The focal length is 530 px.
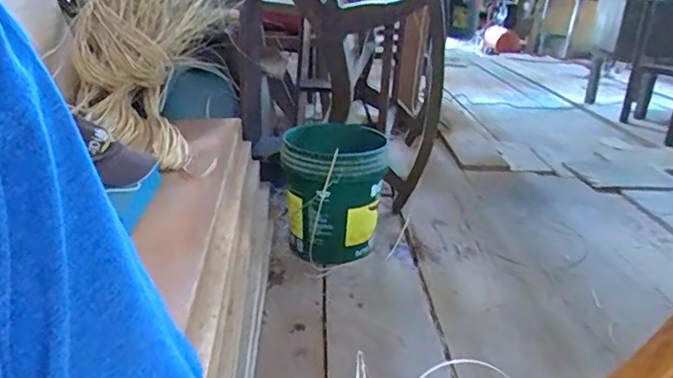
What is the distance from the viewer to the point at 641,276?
153.6 centimetres

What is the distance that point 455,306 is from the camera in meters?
1.35

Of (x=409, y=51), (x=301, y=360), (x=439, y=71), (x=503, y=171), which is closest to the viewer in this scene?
(x=301, y=360)

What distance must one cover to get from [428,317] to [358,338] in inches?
8.11

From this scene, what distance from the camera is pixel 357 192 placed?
56.98 inches

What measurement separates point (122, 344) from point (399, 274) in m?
1.31

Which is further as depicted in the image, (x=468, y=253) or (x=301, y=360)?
(x=468, y=253)

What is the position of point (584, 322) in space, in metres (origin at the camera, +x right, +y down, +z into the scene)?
(0.582, 0.314, 1.255)

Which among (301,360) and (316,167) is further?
(316,167)

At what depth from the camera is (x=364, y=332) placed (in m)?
1.22

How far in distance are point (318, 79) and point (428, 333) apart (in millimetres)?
1358

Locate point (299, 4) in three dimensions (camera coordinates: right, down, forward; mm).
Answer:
(-113, -562, 1627)

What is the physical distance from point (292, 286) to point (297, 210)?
0.21 meters

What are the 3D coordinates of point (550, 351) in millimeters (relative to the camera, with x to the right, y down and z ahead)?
(450, 341, 1121)

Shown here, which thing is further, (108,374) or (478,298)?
(478,298)

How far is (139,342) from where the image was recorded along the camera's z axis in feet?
0.74

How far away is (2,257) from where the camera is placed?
174mm

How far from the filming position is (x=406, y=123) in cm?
234.3

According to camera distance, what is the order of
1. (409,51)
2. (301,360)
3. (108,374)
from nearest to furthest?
(108,374), (301,360), (409,51)

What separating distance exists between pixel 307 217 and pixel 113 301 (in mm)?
1206

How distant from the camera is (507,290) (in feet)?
4.39

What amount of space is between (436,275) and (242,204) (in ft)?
1.88

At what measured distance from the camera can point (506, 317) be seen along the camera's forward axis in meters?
1.25
